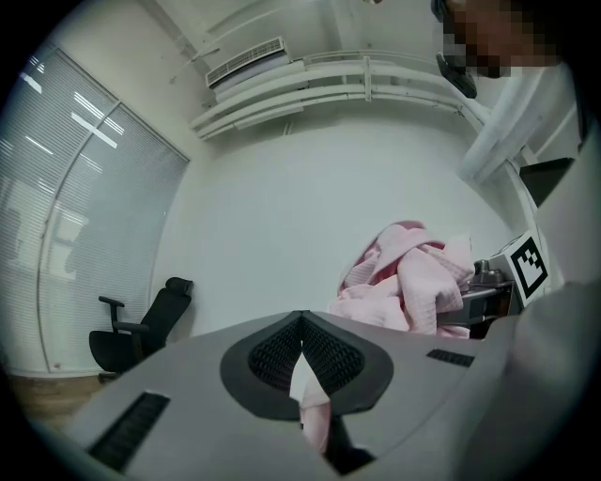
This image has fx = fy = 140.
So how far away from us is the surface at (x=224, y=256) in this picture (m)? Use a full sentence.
From the viewpoint of this photo, the surface at (x=224, y=256) is 1.058 m away.
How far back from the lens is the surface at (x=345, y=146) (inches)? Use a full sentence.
From the lens, the surface at (x=345, y=146) is about 41.1 in away.
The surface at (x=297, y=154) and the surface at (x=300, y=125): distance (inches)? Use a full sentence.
The segment joining the surface at (x=297, y=154) and the surface at (x=300, y=125) has a length of 20.1 in.
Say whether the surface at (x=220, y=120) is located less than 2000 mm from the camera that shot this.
Yes.
